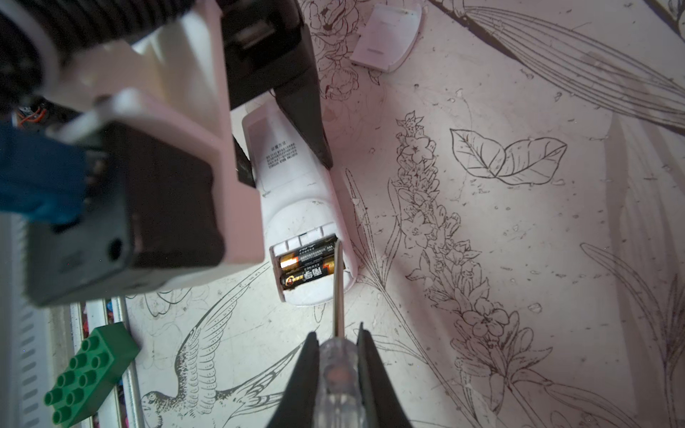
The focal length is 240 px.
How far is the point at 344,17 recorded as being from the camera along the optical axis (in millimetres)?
203

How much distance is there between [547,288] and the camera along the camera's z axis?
138mm

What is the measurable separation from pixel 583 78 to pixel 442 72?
83 millimetres

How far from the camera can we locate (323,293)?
15.4 centimetres

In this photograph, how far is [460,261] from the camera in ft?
0.495

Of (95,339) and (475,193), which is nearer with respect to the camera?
(475,193)

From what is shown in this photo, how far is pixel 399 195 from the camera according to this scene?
167mm

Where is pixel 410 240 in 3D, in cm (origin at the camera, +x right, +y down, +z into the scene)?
(4.9, 2.0, 16.0)

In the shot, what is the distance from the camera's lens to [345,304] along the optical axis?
0.539ft

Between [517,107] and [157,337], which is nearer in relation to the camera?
[517,107]

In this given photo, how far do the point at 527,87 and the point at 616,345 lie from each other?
14.7 cm

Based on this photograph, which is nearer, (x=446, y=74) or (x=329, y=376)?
(x=329, y=376)

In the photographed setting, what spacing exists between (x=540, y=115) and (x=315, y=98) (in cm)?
14.5

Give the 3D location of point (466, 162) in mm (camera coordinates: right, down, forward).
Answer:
(86, -29, 160)

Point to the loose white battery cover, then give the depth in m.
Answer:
(387, 36), 0.186 m

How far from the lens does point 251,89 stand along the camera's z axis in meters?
0.105

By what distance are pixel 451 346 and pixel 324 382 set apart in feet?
0.361

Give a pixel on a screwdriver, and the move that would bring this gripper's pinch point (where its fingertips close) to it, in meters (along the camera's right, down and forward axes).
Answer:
[339, 373], offset (0.002, -0.005, -0.023)

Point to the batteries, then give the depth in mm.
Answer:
[308,259], 159 mm

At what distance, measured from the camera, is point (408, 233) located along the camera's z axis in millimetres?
161
